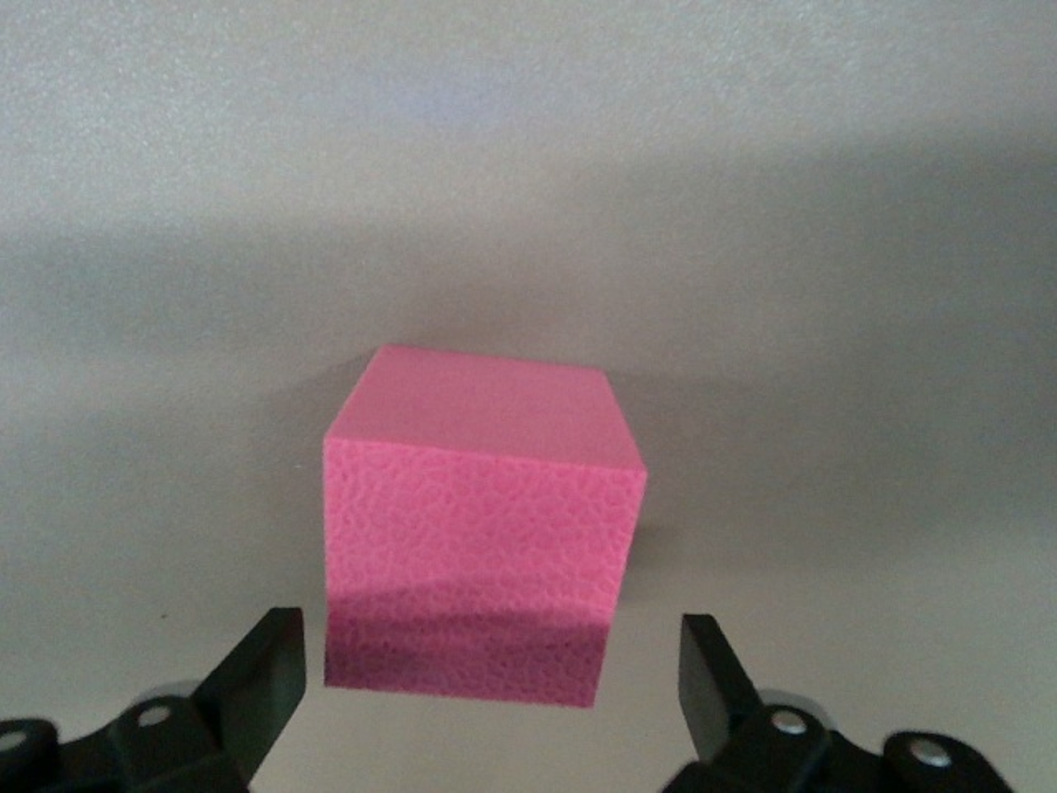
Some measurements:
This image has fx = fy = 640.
Operator: Camera distance of the red block?
Robot: 4.9 in
Operator: Find the true width of the red block.
Robot: 2.3 in
